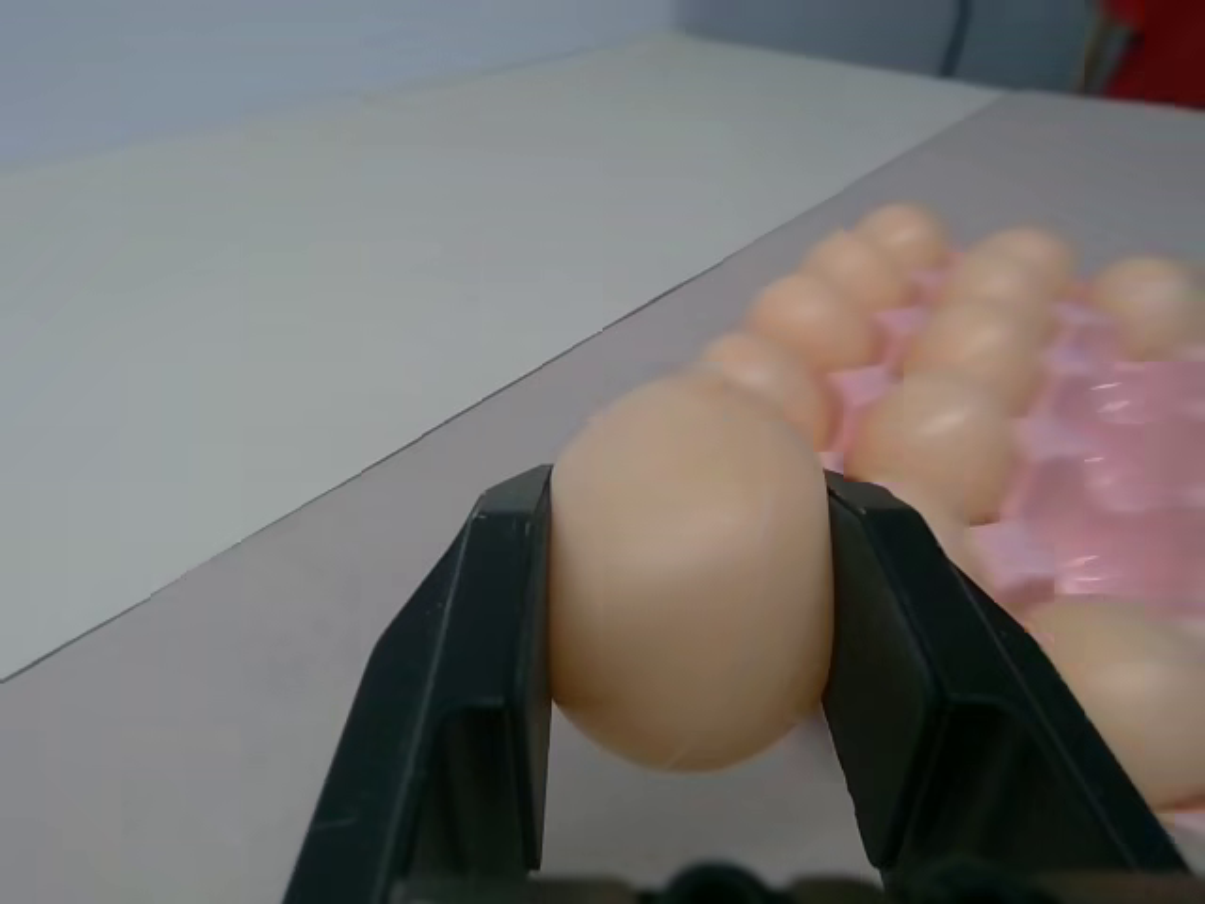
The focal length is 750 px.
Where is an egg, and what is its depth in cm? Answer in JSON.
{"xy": [688, 554], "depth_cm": 7.5}
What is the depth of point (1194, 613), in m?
0.168
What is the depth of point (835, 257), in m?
0.258
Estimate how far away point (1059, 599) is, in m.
0.154
